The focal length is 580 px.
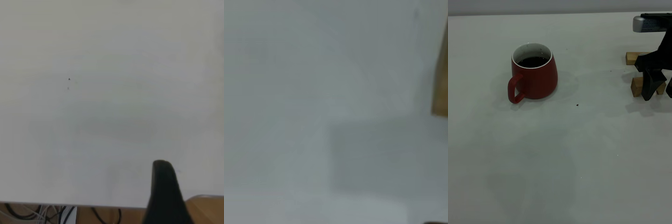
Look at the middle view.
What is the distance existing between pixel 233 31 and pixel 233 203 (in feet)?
0.180

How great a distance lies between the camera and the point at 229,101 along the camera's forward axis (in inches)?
6.60

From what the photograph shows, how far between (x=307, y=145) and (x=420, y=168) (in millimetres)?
34

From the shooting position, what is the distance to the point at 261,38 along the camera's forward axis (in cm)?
15.9

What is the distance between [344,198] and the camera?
17.3cm

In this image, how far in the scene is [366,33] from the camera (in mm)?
153

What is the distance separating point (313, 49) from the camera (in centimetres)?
15.7

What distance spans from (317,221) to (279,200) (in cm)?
1.3

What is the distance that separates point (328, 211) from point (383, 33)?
0.058 m

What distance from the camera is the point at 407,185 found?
168mm

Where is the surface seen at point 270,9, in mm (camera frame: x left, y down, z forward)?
(18, -28, 155)

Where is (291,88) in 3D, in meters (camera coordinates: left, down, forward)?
(0.012, -0.007, 0.163)

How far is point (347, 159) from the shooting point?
0.551ft

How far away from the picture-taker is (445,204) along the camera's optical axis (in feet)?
0.550

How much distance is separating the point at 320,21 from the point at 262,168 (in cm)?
4.9

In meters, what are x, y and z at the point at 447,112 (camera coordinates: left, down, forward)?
(-0.025, 0.000, 0.129)

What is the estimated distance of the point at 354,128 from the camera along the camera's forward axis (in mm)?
164

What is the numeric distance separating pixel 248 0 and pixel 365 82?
3.9cm
